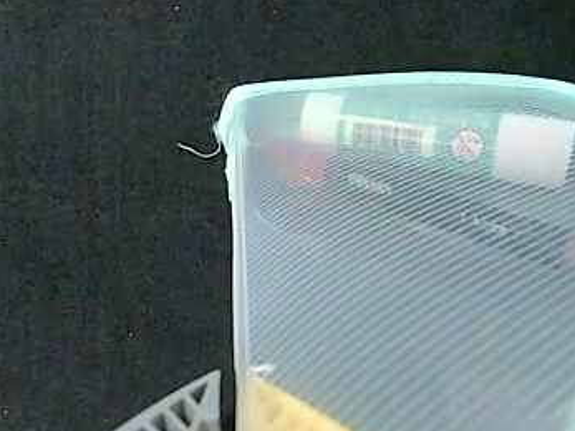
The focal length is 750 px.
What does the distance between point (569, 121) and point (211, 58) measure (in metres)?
0.122

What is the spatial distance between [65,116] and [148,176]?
0.037m

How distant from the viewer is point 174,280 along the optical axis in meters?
0.260

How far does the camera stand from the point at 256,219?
0.770ft

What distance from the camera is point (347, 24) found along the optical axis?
10.53 inches

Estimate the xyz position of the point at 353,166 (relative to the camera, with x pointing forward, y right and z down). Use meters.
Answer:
(0.247, 0.022, -0.016)

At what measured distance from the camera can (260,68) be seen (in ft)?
0.880

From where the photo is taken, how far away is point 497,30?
263 millimetres

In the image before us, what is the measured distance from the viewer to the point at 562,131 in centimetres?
24.2

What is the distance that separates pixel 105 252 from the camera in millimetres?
264

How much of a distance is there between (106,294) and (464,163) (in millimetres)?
130

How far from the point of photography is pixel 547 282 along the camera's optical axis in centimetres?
21.8

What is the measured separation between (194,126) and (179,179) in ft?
0.064

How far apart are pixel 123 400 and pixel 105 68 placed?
11.8cm

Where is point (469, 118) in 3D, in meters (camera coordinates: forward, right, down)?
(0.247, 0.059, -0.031)

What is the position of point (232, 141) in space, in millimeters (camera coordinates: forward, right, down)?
(258, -19, -25)

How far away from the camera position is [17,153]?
0.272m
